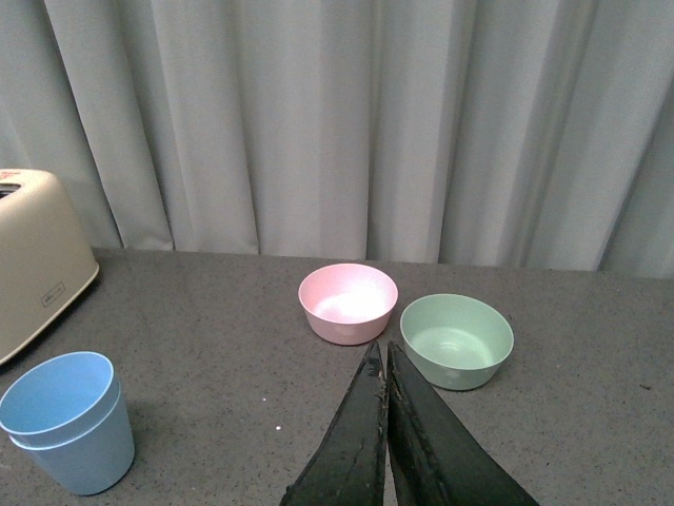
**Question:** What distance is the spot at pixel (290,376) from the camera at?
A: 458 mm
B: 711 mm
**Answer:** A: 458 mm

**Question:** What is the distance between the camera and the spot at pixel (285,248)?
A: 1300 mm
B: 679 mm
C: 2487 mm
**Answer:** B: 679 mm

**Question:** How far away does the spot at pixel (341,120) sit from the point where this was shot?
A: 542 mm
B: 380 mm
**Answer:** A: 542 mm

